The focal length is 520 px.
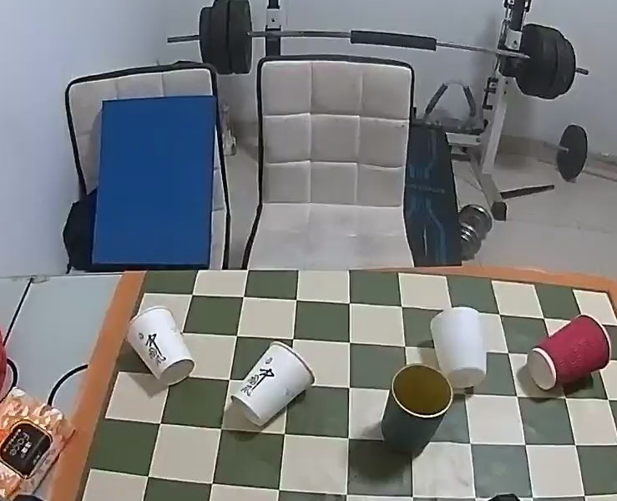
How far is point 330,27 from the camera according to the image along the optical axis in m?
2.34

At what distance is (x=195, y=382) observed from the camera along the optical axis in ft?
1.97

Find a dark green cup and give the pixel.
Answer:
(416, 408)

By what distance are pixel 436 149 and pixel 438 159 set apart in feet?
0.29

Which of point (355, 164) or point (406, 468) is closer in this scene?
point (406, 468)

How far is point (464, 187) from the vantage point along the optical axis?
2.54m

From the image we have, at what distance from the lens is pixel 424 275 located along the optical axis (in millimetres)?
771

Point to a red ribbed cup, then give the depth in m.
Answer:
[568,354], 0.614 m

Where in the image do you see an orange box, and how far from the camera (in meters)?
(19,446), 0.486 meters

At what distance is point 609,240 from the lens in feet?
7.97

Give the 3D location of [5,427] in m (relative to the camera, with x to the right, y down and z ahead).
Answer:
(-0.360, 0.197, 0.501)

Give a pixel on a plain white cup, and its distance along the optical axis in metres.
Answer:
[459,346], 0.623 metres

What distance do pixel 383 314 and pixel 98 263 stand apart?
28.01 inches

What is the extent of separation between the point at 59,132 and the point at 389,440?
3.832 feet

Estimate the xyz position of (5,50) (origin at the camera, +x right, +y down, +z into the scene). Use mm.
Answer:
(-661, -491, 953)

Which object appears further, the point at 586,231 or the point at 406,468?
the point at 586,231

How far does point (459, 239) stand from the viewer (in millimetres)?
1898

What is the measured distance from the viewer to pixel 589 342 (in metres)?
0.62

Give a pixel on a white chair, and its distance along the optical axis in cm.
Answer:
(332, 158), 130.7 cm

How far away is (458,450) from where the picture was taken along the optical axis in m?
0.55

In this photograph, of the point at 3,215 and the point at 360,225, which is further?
the point at 360,225

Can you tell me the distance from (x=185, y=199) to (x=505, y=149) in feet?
7.76
